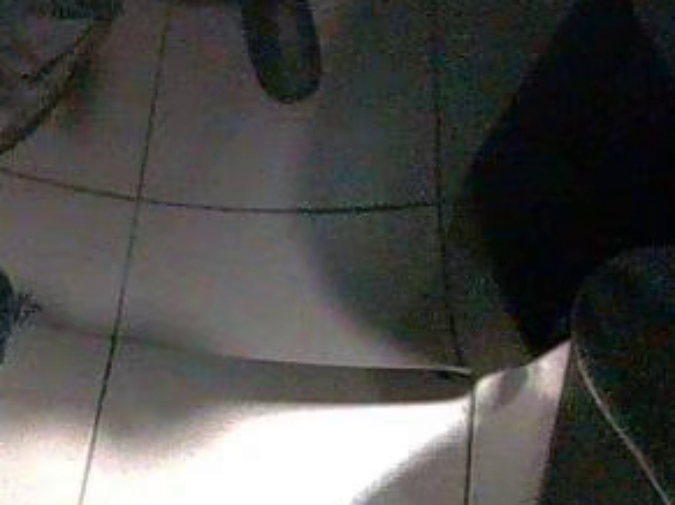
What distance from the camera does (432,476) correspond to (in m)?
0.707

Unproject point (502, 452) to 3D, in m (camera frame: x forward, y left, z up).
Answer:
(0.723, -0.121, -0.152)

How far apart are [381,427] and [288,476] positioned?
0.080 meters

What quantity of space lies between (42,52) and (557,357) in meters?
0.545

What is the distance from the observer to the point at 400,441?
2.329 ft

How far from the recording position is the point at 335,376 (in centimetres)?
71.7

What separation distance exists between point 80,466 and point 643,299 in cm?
62.7

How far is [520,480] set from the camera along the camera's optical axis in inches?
28.39

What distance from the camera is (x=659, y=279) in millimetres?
96

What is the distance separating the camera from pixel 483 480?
2.342ft

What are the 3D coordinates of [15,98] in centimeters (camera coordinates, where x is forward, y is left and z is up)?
(33.3, 12.2, 5.8)

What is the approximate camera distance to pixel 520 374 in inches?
29.32

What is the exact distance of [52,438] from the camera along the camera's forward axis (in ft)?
2.179

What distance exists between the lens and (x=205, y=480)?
675mm

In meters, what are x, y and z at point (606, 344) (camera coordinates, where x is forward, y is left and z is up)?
(0.102, -0.028, -0.010)
